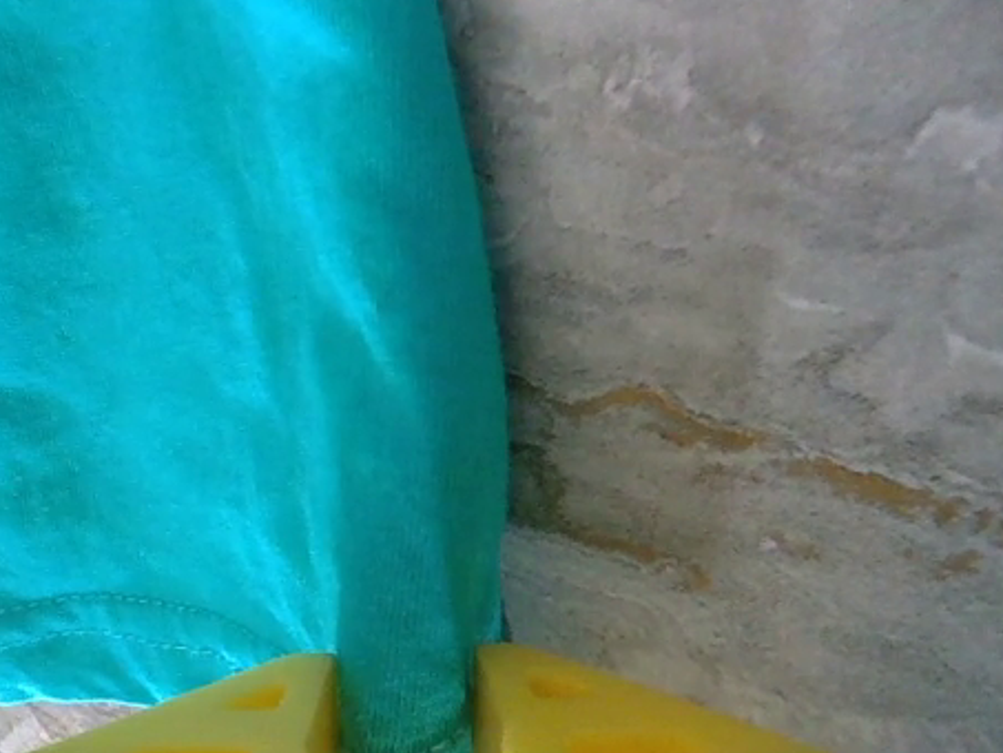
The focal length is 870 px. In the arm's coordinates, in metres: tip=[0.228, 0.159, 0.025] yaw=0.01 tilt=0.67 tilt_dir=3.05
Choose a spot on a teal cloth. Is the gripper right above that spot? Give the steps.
Teal cloth: at (80, 178)
Going straight down, the gripper lands at: (406, 689)
Offset right in the picture: about -0.058 m
Offset up in the picture: about 0.049 m
Picture right, in the arm's axes = (cos(yaw), sin(yaw)) = (cos(0.01), sin(0.01)) = (1.000, 0.010)
Picture up, in the arm's axes = (-sin(yaw), cos(yaw)) = (-0.010, 1.000)
Move = offset right * picture right + offset up * picture up = -0.058 * (1.000, 0.010) + 0.049 * (-0.010, 1.000) = (-0.058, 0.048) m
Goal = tip + move = (0.228, 0.159) + (-0.058, 0.048) = (0.170, 0.207) m
Distance to move = sqrt((-0.058)^2 + 0.048^2) = 0.075 m
Lined up (within 0.02 m)? 0.075 >= 0.02, so no
